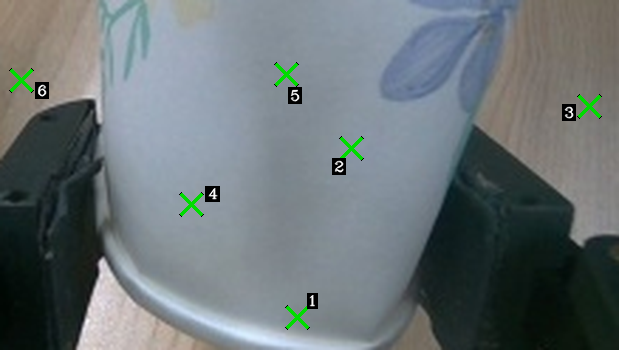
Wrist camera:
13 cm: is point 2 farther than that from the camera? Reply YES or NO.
NO.
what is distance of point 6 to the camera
18.0 cm.
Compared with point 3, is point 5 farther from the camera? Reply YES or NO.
NO.
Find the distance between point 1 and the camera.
6.6 cm from the camera.
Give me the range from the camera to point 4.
Maybe 6.0 cm.
